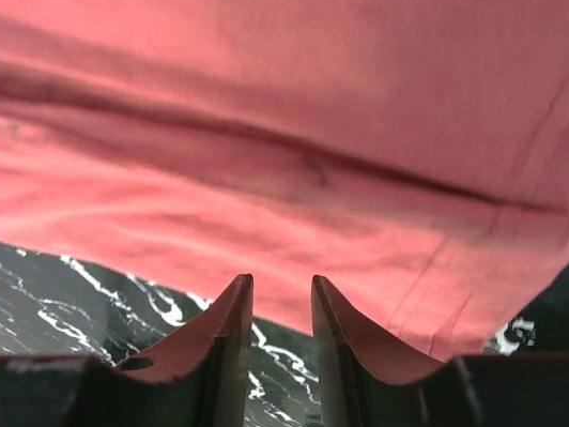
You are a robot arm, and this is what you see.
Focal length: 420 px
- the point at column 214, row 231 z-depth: 18.0 cm.
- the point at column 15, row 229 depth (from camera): 21.5 cm.
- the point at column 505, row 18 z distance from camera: 9.9 cm.
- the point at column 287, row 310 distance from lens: 20.5 cm.
